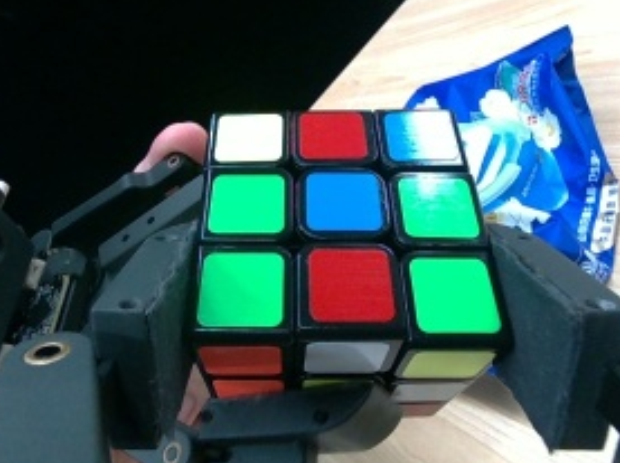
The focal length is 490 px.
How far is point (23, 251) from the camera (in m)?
0.138
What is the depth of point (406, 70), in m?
0.493
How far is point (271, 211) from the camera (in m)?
0.111
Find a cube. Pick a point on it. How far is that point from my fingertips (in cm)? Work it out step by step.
Where the fingertips would meet: pixel (336, 256), depth ≈ 11.2 cm
Cube: pixel (345, 204), depth ≈ 9.4 cm
Ahead = object depth − fingertip depth = 9.4 − 11.2 = -1.8 cm
Right of the fingertips ≈ 0.0 cm
Down from the fingertips ≈ -1.1 cm
Distance = √(ahead² + right² + down²) = √((-1.8)² + 0.0² + (-1.1)²) = 2.1 cm
